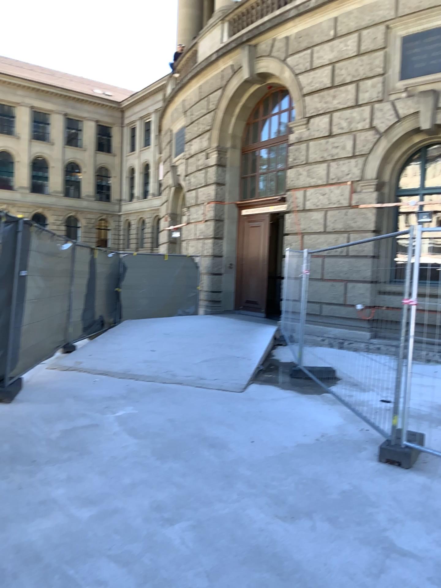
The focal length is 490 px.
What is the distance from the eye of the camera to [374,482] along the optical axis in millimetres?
3629

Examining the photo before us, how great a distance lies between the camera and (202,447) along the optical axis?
411cm

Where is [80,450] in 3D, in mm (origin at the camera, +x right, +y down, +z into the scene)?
(-1129, 1264, 3912)

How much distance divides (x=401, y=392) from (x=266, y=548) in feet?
6.66

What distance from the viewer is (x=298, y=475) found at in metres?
3.67

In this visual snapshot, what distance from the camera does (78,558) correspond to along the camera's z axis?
8.11 feet

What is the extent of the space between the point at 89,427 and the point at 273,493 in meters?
1.94

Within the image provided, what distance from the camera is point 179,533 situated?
2.75 meters

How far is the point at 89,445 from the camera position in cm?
402

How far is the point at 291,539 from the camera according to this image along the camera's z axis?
2.75 meters

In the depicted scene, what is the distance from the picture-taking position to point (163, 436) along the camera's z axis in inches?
171

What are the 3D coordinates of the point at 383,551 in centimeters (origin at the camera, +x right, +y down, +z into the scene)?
(89, 143, 270)

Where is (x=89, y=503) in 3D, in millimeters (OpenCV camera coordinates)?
(-821, 1312, 3043)

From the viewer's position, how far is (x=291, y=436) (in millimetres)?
4562
